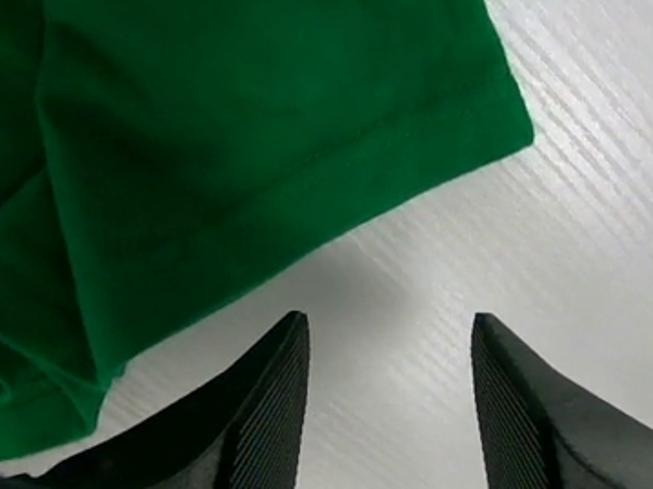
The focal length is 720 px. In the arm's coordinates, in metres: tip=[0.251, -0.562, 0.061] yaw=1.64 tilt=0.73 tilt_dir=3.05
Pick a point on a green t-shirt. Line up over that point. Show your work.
Green t-shirt: pixel (144, 49)
Where the gripper would land: (367, 290)
Error right in the picture: about -0.050 m
Error up in the picture: about 0.059 m
Picture right, in the arm's axes = (cos(yaw), sin(yaw)) = (cos(1.64), sin(1.64)) = (-0.069, 0.998)
Picture up, in the arm's axes = (-sin(yaw), cos(yaw)) = (-0.998, -0.069)
Move = error right * picture right + error up * picture up = -0.050 * (-0.069, 0.998) + 0.059 * (-0.998, -0.069) = (-0.055, -0.054) m
Goal = tip + move = (0.251, -0.562) + (-0.055, -0.054) = (0.196, -0.616) m
Distance to move = sqrt((-0.055)^2 + (-0.054)^2) = 0.077 m
Lined up before moving (within 0.02 m)? 0.077 >= 0.02, so no
